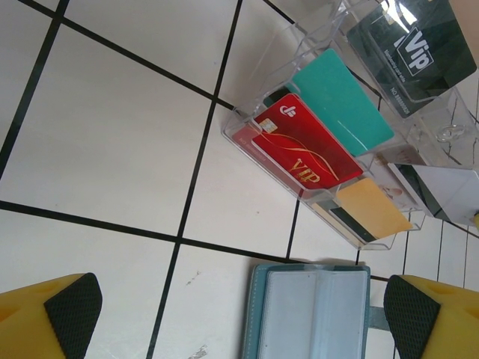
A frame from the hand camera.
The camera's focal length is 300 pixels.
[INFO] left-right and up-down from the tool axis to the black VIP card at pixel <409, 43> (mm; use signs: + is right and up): [+108, +68]
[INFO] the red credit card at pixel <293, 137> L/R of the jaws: right
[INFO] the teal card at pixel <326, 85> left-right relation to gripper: right
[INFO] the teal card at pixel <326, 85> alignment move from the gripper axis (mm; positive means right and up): [+54, +43]
